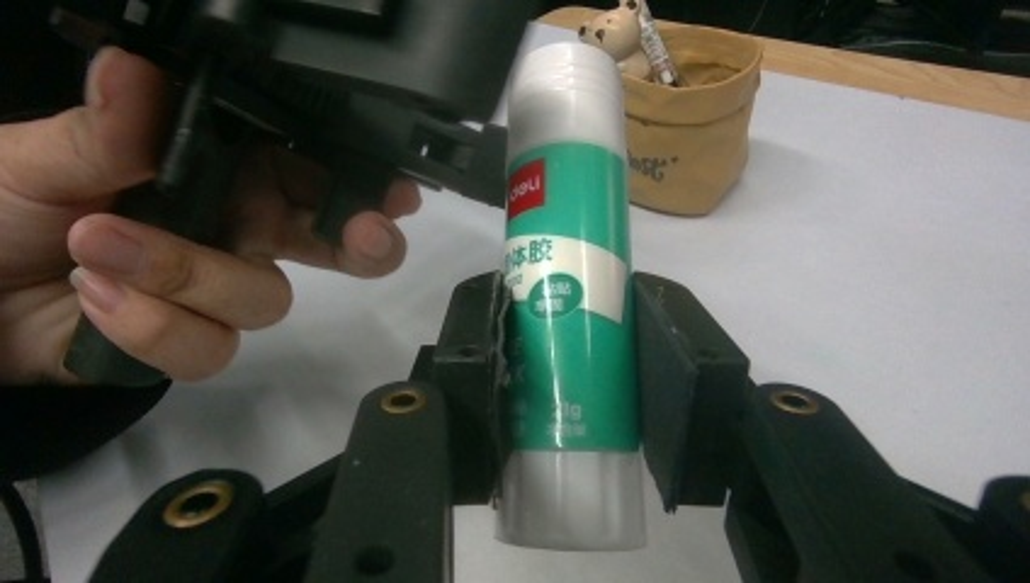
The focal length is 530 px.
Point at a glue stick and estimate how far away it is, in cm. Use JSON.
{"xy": [569, 504], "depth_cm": 7.2}
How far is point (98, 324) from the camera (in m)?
0.137
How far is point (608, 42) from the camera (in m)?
0.247
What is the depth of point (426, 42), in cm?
7.8
